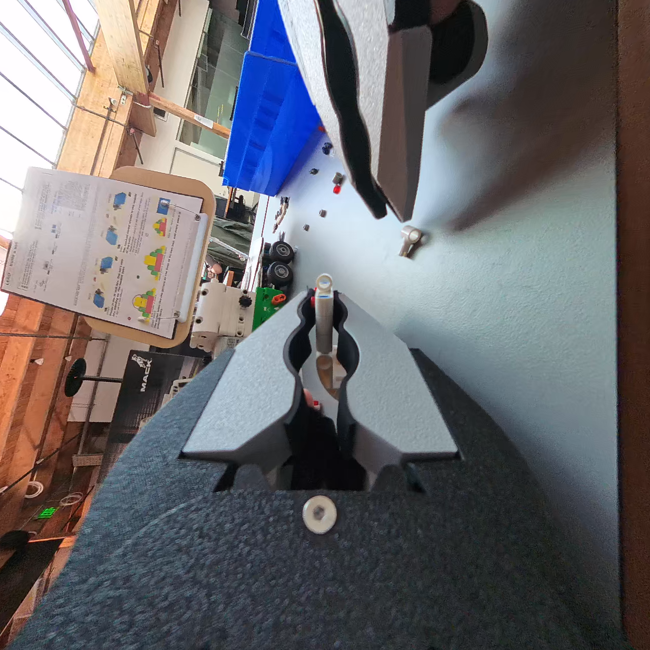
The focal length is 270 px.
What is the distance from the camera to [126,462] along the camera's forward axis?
0.203ft

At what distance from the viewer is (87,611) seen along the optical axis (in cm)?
3.9

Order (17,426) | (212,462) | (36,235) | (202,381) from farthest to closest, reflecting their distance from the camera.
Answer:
(17,426) > (36,235) > (202,381) > (212,462)

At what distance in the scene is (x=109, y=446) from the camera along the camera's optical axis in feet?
1.428

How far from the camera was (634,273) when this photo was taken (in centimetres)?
7.1

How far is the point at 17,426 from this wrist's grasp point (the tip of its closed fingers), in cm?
756.7

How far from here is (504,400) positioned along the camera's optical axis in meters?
0.090

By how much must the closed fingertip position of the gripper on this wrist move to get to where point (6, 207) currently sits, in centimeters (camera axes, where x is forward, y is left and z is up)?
(484.2, 583.8, 214.6)

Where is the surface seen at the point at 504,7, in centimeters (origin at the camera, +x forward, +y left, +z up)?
(12.0, -7.9, 13.9)

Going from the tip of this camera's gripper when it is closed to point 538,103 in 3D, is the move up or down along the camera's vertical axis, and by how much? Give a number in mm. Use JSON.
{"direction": "up", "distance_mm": 66}

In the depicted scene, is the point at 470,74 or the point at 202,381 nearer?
the point at 202,381

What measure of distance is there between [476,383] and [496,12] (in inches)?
6.57

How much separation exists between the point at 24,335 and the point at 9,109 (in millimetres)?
4283

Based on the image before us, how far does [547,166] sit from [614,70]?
0.086 feet

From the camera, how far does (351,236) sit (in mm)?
213

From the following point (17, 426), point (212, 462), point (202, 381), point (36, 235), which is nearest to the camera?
point (212, 462)

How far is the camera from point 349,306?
12.1cm

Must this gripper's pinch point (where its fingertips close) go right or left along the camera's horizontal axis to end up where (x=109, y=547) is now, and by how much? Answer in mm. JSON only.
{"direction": "left", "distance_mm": 39}

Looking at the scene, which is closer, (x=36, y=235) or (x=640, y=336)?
(x=640, y=336)

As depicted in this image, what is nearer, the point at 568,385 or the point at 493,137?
the point at 568,385

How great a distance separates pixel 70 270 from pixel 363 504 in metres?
0.768

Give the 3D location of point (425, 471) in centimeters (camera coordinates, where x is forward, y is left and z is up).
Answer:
(6.0, -2.2, -3.2)

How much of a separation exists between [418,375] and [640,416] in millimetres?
51

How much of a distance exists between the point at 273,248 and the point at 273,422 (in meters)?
0.299

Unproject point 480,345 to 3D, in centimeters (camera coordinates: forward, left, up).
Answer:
(10.1, -5.8, -0.7)

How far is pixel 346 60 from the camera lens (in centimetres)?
12.2

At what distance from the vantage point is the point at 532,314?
87mm
